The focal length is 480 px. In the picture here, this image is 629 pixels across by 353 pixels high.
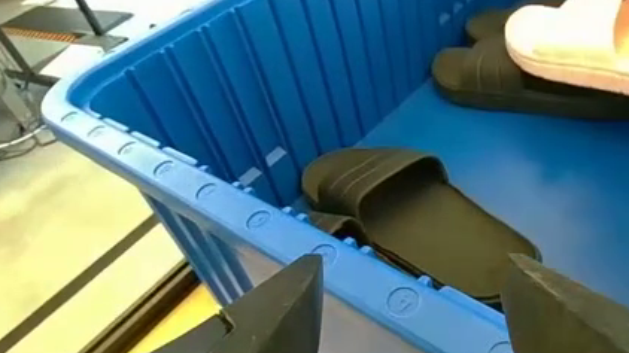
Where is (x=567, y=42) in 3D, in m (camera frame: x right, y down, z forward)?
(0.221, -0.118, 0.407)

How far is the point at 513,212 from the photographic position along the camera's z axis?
0.400 metres

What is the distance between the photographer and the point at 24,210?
225.6cm

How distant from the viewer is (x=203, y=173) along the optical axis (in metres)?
0.202

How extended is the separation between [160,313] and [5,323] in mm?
1665

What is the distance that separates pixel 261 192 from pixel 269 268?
269mm

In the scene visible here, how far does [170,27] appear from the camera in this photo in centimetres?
34.2

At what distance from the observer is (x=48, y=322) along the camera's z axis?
1688mm

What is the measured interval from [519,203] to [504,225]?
47 millimetres

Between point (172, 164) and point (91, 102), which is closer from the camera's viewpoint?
point (172, 164)

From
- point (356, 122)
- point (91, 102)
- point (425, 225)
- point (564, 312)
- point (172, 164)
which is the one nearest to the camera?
point (564, 312)

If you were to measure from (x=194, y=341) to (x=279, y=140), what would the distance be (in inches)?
14.96

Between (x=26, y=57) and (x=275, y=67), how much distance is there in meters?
3.717

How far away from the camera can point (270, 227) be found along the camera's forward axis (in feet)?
0.558

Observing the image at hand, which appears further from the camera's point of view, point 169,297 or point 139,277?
point 139,277

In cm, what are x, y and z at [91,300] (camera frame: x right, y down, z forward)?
(-76.6, 43.0, 171.4)

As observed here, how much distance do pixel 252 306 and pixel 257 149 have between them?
1.156ft

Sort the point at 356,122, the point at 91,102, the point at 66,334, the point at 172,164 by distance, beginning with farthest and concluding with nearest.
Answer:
the point at 66,334
the point at 356,122
the point at 91,102
the point at 172,164

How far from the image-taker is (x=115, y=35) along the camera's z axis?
3511mm

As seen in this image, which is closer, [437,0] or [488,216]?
[488,216]

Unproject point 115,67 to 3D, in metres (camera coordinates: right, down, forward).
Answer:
(-0.126, -0.069, 0.321)

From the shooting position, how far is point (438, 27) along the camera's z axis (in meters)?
0.573

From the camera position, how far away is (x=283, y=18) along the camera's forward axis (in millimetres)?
406
